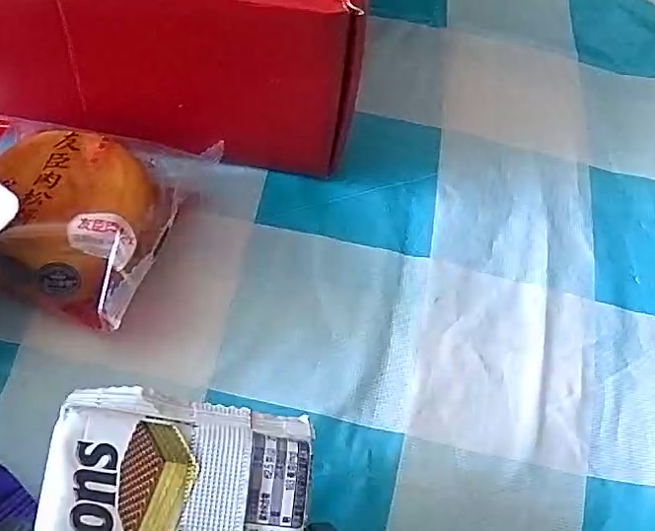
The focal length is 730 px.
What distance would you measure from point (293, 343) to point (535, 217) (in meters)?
0.094

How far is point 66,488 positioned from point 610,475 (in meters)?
0.149

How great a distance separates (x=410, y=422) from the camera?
197mm

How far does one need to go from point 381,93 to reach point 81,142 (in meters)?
0.110

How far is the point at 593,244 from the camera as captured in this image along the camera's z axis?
9.27 inches

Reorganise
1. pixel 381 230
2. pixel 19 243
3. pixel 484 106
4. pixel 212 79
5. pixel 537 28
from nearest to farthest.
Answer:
pixel 19 243 → pixel 212 79 → pixel 381 230 → pixel 484 106 → pixel 537 28

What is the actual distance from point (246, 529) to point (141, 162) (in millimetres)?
121

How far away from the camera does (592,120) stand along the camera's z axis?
266 mm

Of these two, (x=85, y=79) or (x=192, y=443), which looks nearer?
(x=192, y=443)

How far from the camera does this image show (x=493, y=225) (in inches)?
9.25

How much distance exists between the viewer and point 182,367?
19.7 centimetres

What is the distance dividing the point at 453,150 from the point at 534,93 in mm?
50

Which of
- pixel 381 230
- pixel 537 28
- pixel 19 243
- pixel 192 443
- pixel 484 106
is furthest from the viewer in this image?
pixel 537 28

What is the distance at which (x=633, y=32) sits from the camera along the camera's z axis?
0.979ft

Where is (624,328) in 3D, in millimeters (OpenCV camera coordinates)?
(95, 17, 220)

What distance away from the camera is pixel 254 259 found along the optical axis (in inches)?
8.60

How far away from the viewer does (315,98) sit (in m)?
0.206

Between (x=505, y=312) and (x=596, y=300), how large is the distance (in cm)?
3.3

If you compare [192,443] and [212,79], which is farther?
[212,79]

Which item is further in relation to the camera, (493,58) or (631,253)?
(493,58)

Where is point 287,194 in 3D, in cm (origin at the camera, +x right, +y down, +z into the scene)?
(-1.2, -2.2, 23.3)

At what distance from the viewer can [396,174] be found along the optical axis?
24.2cm

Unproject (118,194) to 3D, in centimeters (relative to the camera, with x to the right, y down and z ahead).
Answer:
(-5.7, -2.0, 19.8)
